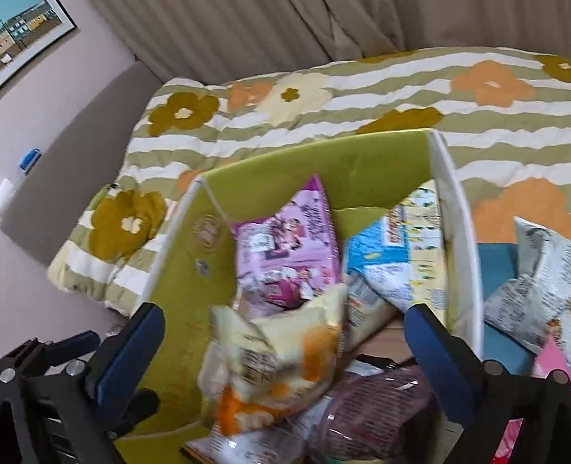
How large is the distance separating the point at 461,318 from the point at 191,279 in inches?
9.55

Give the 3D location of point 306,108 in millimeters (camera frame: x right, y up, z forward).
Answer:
(68, 396, 852)

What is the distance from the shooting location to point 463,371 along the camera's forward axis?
65 mm

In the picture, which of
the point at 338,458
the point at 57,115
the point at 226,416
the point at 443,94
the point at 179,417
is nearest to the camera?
the point at 338,458

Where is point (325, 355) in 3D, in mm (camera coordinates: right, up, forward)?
(28, -86, 184)

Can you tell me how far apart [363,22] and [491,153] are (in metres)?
0.727

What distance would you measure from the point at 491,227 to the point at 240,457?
20.61 inches

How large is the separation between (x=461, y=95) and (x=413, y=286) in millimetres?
732

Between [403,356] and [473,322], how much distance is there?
0.120m

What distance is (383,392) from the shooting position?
149 millimetres

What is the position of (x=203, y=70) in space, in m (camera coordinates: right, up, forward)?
(-0.413, 0.811, 1.218)

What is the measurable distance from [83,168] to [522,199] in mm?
1374

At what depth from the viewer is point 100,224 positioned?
739 millimetres

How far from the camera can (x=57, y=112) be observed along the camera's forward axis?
2.696ft

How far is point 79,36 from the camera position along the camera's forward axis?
0.834 meters

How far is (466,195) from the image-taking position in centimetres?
46.8

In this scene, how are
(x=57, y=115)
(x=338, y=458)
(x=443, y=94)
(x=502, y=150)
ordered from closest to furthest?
(x=338, y=458)
(x=502, y=150)
(x=443, y=94)
(x=57, y=115)

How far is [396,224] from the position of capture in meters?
0.212

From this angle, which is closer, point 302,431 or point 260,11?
point 302,431

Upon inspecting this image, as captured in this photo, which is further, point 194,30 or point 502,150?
point 194,30

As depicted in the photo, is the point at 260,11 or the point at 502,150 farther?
the point at 260,11

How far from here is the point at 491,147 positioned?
1.649ft

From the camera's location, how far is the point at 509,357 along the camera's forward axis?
17.8cm
